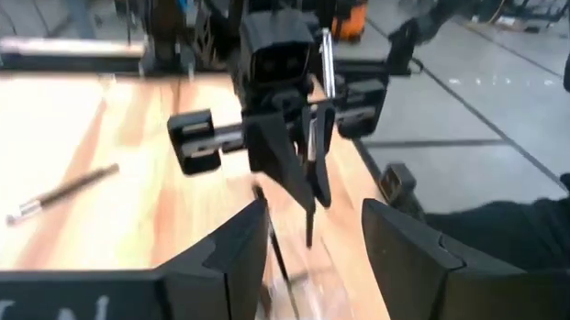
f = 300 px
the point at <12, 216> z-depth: 38.1 cm
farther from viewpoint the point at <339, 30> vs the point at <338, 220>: the point at <339, 30>
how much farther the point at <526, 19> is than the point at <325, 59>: 407.8 cm
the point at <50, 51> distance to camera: 71.0 cm
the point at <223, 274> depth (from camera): 5.8 cm
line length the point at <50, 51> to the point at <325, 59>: 65.5 cm
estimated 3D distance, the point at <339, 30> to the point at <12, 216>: 364.7 cm
